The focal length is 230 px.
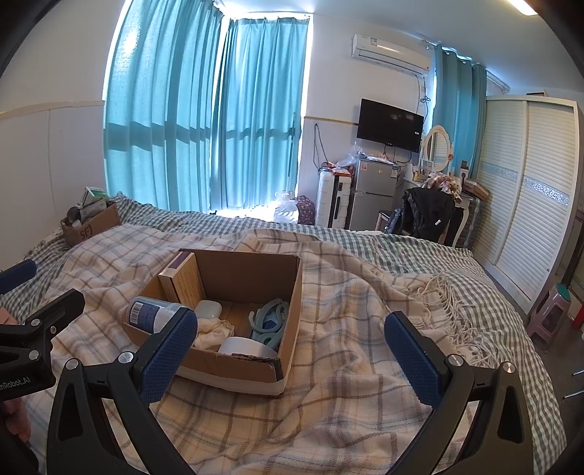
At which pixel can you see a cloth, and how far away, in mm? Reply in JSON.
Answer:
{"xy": [212, 329], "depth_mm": 311}

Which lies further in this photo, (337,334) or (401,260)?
(401,260)

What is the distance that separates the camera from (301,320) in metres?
0.374

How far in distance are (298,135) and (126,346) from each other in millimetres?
2366

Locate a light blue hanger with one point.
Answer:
[270, 322]

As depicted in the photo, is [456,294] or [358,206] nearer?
[456,294]

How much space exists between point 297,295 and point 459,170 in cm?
278.0

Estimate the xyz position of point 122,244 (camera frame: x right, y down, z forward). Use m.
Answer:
(-0.451, -0.002, 0.478)

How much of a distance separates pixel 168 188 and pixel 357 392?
172.3 cm

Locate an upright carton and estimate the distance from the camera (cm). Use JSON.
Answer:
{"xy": [183, 281], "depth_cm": 32.5}

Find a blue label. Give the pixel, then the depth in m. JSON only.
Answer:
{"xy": [150, 314], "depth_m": 0.222}

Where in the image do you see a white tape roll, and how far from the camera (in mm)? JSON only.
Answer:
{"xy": [245, 347], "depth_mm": 229}

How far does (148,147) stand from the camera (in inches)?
42.43

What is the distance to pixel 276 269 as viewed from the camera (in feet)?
1.175

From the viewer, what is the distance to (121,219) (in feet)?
2.180

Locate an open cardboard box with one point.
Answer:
[292, 292]

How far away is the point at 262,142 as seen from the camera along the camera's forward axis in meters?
2.232

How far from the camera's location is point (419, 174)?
1952mm

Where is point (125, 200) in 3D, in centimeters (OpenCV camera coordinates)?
(-69.0, -18.8, 73.1)

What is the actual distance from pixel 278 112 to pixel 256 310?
2.294m

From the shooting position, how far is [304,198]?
2.198 metres

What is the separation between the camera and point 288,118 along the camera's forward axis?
2129 millimetres

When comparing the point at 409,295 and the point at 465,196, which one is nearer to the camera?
the point at 409,295
